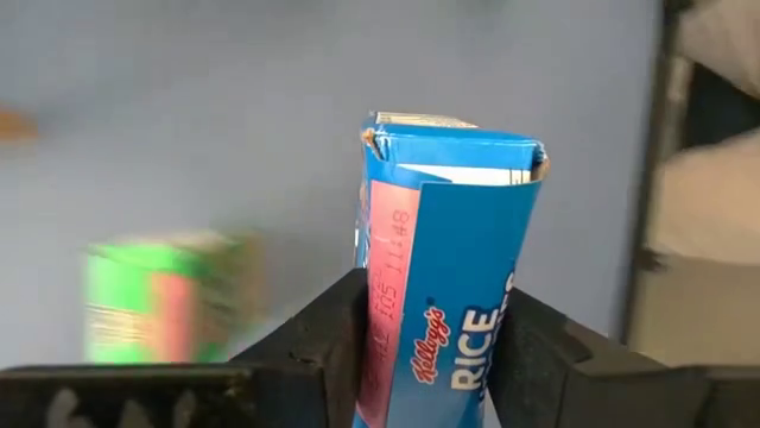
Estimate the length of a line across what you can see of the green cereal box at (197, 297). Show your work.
Real size ~ 14.2 cm
Edge pixels: (87, 299), (263, 296)
Apparent size = sqrt((263 - 87)**2 + (299 - 296)**2) = 176 px
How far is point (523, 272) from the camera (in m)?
0.324
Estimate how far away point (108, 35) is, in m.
0.294
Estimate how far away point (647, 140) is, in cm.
31.9
